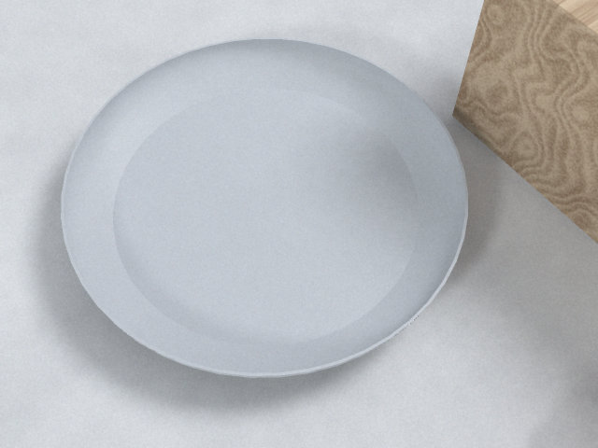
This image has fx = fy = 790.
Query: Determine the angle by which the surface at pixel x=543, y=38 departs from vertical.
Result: 0°
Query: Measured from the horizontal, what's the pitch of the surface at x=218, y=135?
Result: 0°
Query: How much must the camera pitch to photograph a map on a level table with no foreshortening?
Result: 32°
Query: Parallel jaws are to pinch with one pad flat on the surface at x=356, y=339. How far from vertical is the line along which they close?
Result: 31°
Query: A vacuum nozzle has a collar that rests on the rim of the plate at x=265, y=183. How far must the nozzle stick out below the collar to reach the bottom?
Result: 0.5 in
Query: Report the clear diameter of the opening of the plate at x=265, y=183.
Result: 5.8 in
